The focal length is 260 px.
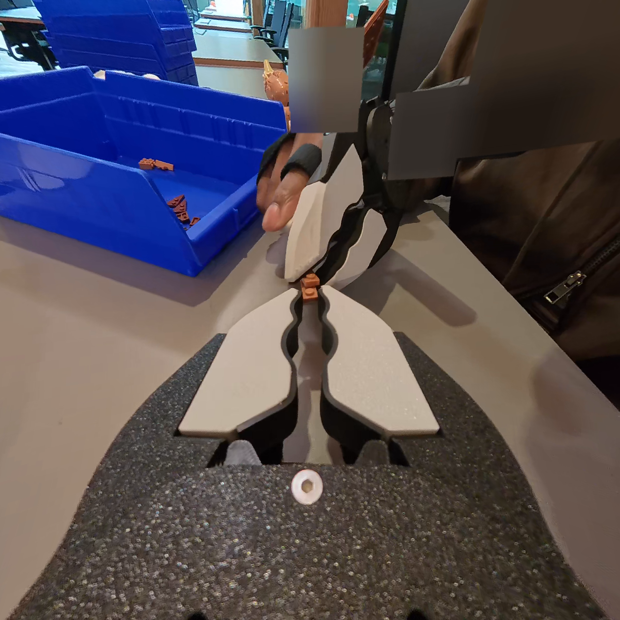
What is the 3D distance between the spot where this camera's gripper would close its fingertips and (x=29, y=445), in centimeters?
18.5

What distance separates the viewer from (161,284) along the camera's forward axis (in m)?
0.242

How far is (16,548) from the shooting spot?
124 mm

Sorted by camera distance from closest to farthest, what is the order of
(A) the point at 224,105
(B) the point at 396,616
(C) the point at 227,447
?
(B) the point at 396,616, (C) the point at 227,447, (A) the point at 224,105

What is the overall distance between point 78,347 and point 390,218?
256mm

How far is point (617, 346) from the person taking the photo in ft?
0.627

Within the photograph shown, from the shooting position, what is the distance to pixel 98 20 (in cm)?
61.9

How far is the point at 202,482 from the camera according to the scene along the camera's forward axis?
1.98 inches

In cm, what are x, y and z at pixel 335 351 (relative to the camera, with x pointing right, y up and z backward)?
(0.9, -1.4, -8.6)

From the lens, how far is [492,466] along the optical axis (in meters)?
0.056

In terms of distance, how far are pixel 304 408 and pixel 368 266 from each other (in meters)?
0.107

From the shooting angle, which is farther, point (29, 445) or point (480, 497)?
point (29, 445)

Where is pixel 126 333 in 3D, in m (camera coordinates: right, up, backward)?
(-0.145, -0.019, -0.205)

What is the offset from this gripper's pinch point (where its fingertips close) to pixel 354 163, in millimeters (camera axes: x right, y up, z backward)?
(28, 81, -17)

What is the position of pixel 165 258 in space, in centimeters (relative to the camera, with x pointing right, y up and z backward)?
(-13.0, 4.7, -23.5)

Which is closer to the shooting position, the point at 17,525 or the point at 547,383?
the point at 17,525

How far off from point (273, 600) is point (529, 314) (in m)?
0.303

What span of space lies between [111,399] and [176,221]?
0.423 feet

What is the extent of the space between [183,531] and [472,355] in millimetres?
230

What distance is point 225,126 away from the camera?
0.325m

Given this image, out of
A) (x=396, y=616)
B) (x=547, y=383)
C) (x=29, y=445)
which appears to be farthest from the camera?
(x=547, y=383)

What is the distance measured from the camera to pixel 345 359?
8.4cm

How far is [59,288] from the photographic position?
23.0cm

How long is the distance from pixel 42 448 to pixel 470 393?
278 mm

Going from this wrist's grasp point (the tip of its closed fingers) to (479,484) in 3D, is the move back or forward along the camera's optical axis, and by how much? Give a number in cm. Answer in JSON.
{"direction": "back", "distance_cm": 9.1}

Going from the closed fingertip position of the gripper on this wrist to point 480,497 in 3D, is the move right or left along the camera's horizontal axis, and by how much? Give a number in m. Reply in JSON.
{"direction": "right", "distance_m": 0.034}

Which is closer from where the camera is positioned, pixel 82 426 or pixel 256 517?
pixel 256 517
